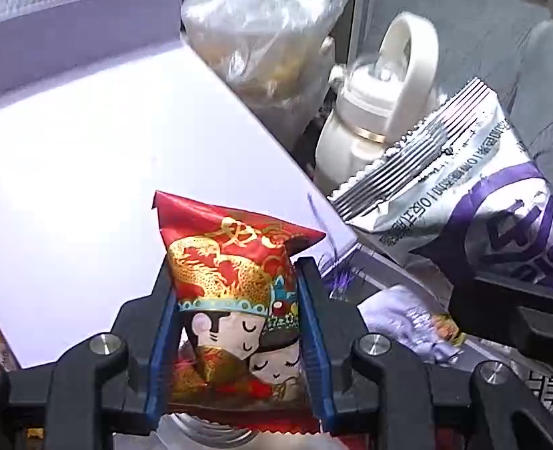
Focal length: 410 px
Estimate the camera's range to the point at x=529, y=183.
Answer:
94 mm.
Tell me whether the point at x=455, y=74 is closer to the camera than the point at x=73, y=16. Return a boolean.
Answer:
False
Could you estimate how far the point at x=351, y=242 is from the camera?
Answer:
285 mm.
Check: the point at x=451, y=23 nearer than 400 mm to camera? Return a boolean.
Answer:
False
